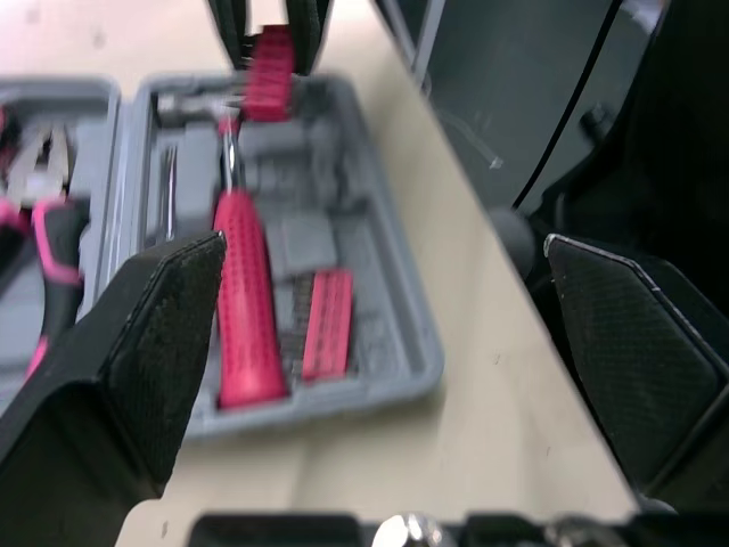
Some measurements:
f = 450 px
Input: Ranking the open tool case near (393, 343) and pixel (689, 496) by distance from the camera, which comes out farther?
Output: The open tool case near (393, 343)
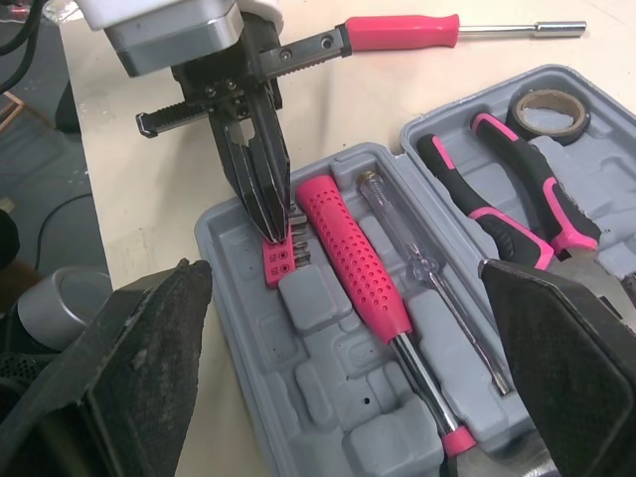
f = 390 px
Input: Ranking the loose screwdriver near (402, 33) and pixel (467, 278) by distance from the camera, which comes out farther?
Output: The loose screwdriver near (402, 33)
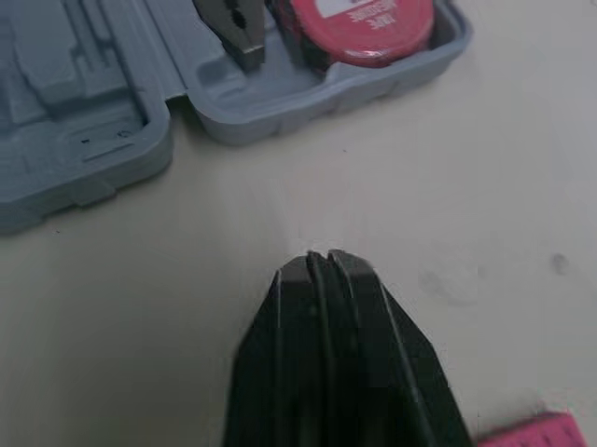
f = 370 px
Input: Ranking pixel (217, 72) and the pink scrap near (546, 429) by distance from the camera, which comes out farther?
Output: Pixel (217, 72)
